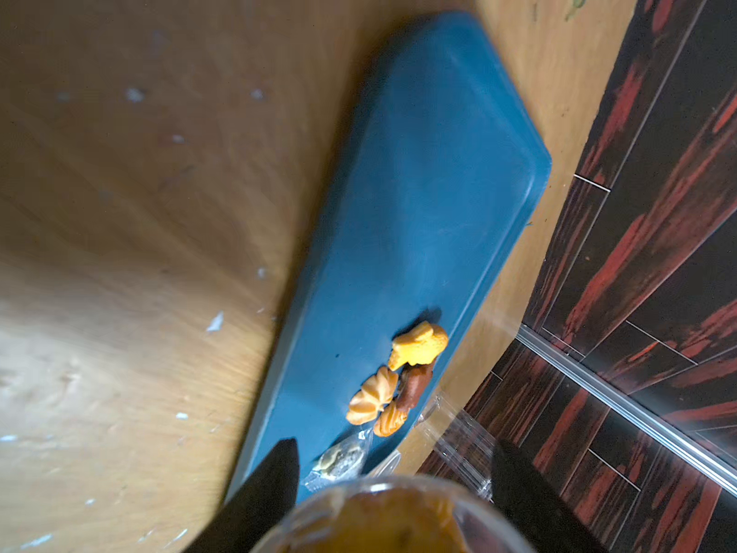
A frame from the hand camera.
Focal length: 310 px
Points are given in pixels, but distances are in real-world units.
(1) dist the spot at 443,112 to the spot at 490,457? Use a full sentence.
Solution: The straight-line distance between the spot at 443,112 and the spot at 490,457 is 40.0 cm.
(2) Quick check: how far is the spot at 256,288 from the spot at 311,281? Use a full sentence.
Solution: distance from the spot at 256,288 to the spot at 311,281 is roughly 2.0 cm
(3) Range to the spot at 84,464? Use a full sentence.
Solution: The spot at 84,464 sits 10.0 cm from the camera.
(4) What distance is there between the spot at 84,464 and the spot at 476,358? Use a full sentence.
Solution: A straight line from the spot at 84,464 to the spot at 476,358 would be 50.9 cm long.
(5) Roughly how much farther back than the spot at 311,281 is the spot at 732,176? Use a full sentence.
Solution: Taking the spot at 311,281 as the reference, the spot at 732,176 is farther away by 15.0 cm.
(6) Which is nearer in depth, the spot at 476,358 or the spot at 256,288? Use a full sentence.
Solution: Between the spot at 476,358 and the spot at 256,288, the one that comes first in depth is the spot at 256,288.
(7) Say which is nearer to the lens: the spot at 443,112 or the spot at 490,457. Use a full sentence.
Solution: Between the spot at 443,112 and the spot at 490,457, the one closer to the camera is the spot at 443,112.
